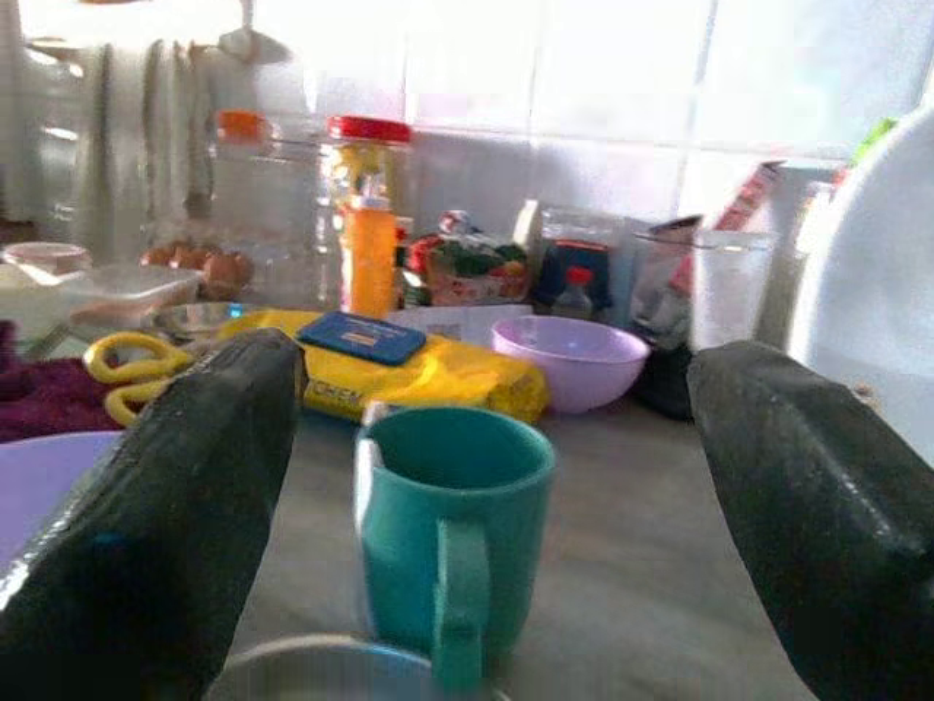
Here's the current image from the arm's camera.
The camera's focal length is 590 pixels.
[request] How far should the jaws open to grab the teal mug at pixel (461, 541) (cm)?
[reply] It measures about 7.1 centimetres.
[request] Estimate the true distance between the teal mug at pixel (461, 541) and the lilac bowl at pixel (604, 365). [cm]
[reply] Looks like 29.9 centimetres.
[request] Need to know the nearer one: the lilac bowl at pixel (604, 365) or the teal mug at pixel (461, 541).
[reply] The nearer one is the teal mug.
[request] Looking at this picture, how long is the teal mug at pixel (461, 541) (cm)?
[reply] I'd say 10.2 centimetres.
